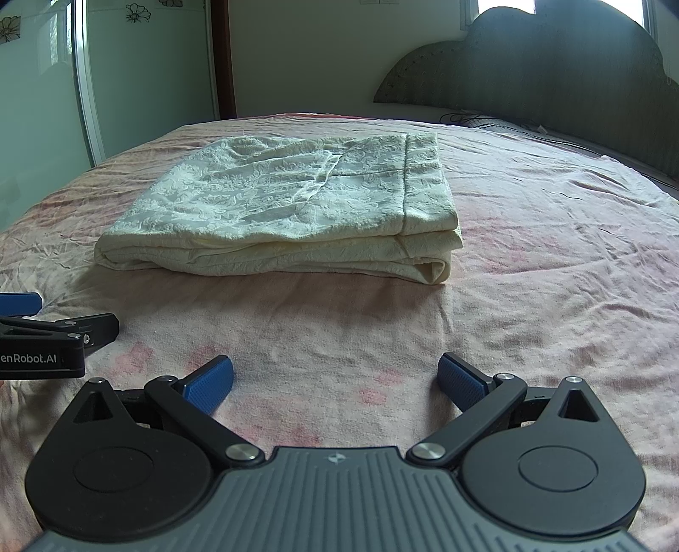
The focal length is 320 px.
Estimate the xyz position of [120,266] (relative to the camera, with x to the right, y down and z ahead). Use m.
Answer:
(-0.187, -0.020, 0.217)

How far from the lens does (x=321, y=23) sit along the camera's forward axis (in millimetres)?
1068

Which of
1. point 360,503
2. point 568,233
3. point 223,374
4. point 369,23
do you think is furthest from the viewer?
point 369,23

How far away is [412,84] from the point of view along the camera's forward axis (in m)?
1.14

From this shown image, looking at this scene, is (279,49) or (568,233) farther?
(279,49)

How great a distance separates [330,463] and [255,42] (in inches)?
70.41

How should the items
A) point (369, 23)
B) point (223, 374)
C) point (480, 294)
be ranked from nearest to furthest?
point (223, 374), point (480, 294), point (369, 23)

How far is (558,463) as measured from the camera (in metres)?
0.04

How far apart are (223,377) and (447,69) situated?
1428mm

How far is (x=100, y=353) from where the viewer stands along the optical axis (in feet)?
0.51

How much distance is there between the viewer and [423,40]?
3.282ft

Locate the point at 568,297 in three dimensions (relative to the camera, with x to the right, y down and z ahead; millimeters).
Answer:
(166, 6, 181)

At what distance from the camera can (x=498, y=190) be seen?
0.31 meters

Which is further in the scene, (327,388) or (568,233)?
(568,233)

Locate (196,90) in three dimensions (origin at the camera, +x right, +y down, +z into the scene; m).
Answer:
(-0.733, -1.021, 1.229)

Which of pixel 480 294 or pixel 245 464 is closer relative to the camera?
pixel 245 464

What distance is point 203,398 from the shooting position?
9.8 centimetres

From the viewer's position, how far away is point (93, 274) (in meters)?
0.22

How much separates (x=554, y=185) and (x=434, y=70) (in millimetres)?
1080

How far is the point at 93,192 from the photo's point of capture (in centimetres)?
37.0

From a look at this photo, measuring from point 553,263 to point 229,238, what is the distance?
0.809 ft

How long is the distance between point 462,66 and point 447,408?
1.40m

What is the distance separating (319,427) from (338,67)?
1.53m
